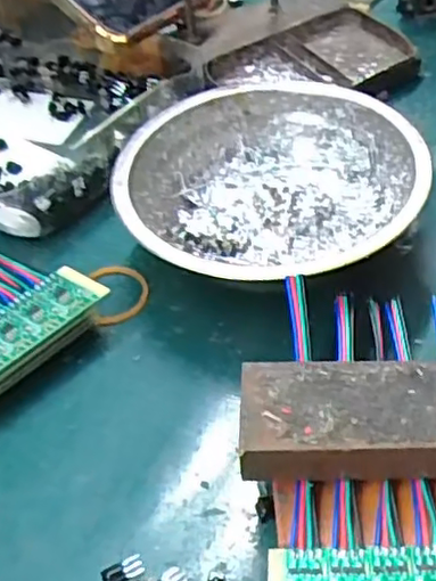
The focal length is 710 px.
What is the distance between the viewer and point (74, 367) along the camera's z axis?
28.6 centimetres

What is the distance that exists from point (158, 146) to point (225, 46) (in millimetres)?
111

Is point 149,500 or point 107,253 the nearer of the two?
point 149,500

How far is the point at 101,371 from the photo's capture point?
0.926 ft

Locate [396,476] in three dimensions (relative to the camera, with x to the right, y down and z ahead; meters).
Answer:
(0.054, 0.056, 0.209)

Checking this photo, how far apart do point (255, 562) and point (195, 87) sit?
263mm

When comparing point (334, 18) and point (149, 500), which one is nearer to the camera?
point (149, 500)

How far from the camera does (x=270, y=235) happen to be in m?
0.294

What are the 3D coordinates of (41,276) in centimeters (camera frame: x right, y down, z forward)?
(-7.1, -0.6, 30.4)

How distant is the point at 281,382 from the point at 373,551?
0.056 meters

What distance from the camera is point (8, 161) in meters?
0.380

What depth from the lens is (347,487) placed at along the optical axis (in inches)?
8.29

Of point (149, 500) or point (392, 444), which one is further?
point (149, 500)

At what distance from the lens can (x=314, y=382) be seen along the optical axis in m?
0.215

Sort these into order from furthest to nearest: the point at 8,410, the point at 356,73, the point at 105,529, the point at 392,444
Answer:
the point at 356,73 > the point at 8,410 > the point at 105,529 > the point at 392,444

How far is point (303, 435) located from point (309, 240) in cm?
11.4

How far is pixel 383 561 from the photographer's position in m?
0.197

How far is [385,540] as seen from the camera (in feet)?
0.662

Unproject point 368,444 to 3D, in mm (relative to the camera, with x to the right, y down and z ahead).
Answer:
(43, 44, 199)

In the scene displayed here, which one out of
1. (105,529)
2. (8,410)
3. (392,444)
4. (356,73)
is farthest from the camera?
(356,73)

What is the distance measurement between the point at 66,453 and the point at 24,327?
0.053 m

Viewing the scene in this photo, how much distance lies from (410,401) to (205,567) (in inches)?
3.23

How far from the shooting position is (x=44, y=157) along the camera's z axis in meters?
0.383
